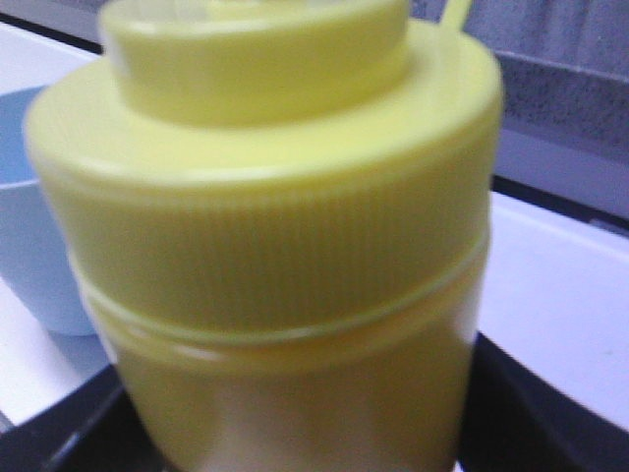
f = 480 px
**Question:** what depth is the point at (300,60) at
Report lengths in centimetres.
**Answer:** 6.1 cm

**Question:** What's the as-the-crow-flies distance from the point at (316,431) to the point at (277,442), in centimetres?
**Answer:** 0.6 cm

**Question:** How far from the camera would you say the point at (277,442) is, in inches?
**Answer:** 2.6 in

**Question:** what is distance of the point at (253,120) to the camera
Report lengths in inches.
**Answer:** 2.5 in

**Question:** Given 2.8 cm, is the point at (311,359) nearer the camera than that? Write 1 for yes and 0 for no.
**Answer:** 0

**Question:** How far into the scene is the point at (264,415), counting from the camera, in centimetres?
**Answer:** 6.6 cm

